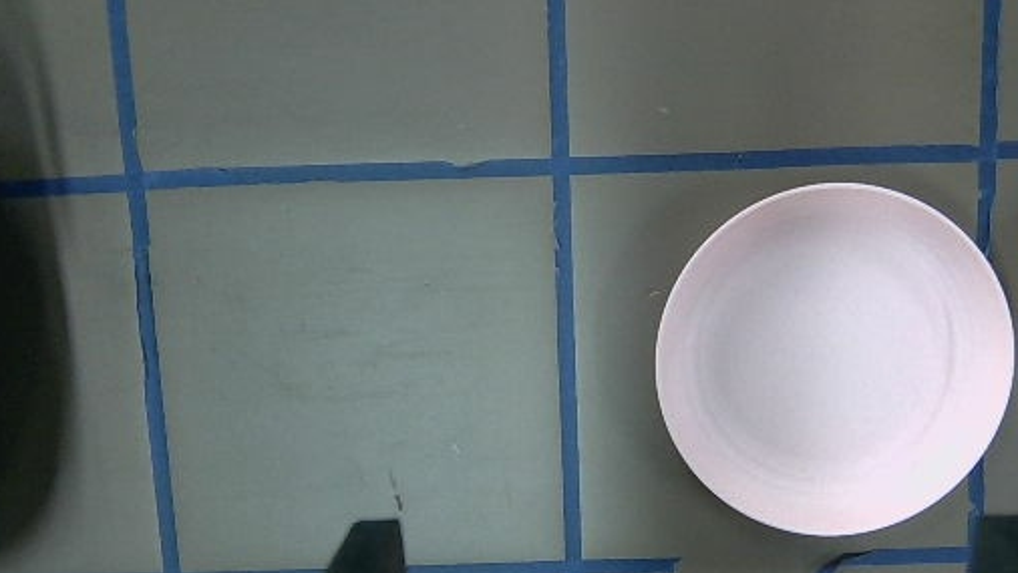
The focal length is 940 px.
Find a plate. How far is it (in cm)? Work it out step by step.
Position in the image: (833, 360)
Edges: (656, 360), (1014, 360)
Span in the image = 1014 − 656 = 358 px
Actual span ≈ 19.5 cm
Depth = focal length × actual span / span in the image = 940 × 19.5 / 358 = 51.2 cm
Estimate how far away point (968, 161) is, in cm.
52.2
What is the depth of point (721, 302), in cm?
52.3
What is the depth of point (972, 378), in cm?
52.6
